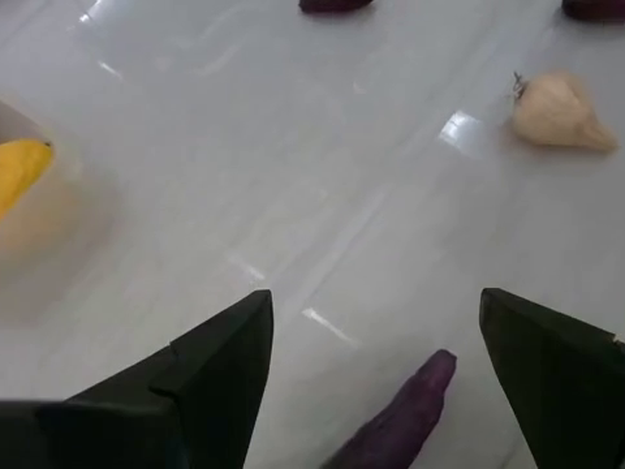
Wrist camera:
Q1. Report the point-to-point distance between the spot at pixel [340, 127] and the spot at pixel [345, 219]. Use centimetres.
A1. 6.7

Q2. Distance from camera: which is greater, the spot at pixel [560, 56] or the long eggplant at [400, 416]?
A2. spot at pixel [560, 56]

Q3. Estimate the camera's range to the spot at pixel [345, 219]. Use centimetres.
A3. 26.8

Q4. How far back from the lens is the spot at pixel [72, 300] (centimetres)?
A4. 27.4

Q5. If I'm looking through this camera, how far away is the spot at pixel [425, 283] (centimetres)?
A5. 25.0

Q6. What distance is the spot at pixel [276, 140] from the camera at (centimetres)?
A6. 29.2

